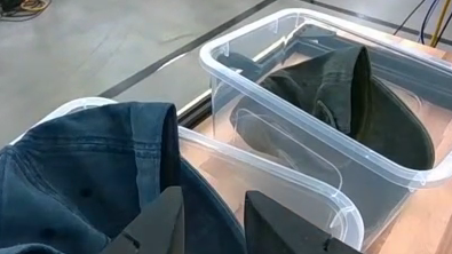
<question>Which side of the fingers is the blue denim cap at pixel 78,195 on, and how far over?
A) 9.4 centimeters right
B) 9.4 centimeters left</question>
<answer>B)</answer>
<question>How much more forward travel do the fingers need to be level with the blue denim cap at pixel 78,195?
A) 9.8 centimeters
B) 16.1 centimeters</question>
<answer>B)</answer>
